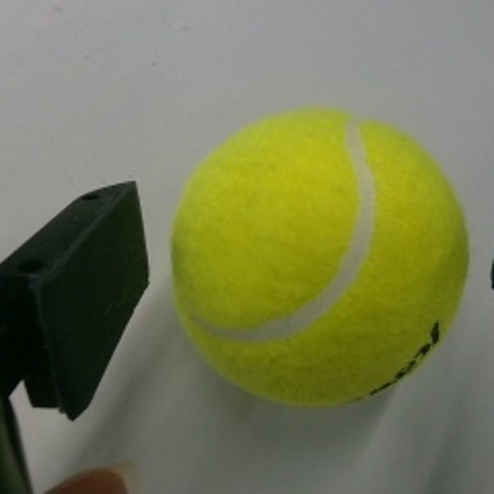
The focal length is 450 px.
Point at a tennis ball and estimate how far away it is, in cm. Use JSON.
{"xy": [320, 237], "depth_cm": 7.5}
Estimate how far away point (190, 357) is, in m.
0.124
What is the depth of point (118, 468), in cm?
11.1
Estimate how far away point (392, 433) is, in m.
0.128
